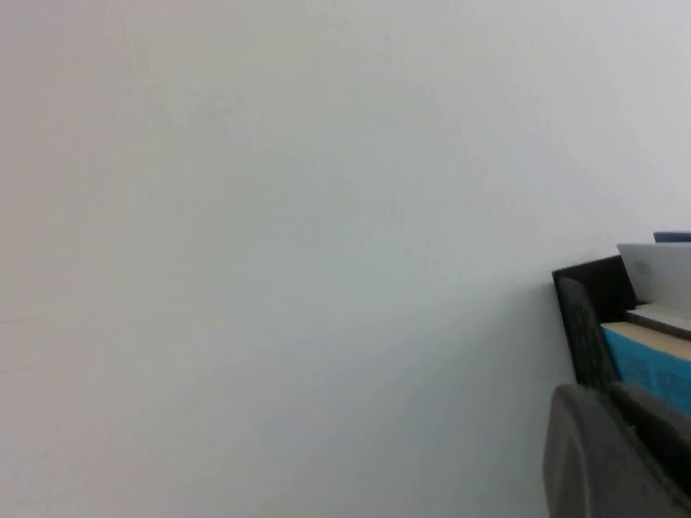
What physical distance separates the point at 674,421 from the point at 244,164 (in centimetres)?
49.5

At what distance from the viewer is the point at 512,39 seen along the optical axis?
566mm

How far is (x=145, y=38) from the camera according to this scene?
0.561 metres

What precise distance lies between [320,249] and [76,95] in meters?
0.244

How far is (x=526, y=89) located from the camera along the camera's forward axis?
1.861 ft

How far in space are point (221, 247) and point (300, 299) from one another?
8.0cm

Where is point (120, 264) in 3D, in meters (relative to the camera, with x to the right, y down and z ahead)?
(-0.192, -0.001, 0.560)

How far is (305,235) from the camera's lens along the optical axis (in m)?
0.563

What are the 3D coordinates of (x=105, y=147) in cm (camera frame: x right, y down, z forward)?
(-20.5, -10.1, 56.0)

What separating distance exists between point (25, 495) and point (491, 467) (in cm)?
39.8

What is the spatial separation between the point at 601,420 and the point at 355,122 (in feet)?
1.619

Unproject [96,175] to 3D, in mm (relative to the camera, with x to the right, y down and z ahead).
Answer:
(-212, -77, 560)

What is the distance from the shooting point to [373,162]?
22.35 inches

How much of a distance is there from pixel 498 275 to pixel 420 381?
114mm

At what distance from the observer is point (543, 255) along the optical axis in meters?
0.568

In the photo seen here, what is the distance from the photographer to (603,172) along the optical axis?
569 mm

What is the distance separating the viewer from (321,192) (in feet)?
1.858

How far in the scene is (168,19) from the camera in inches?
22.08
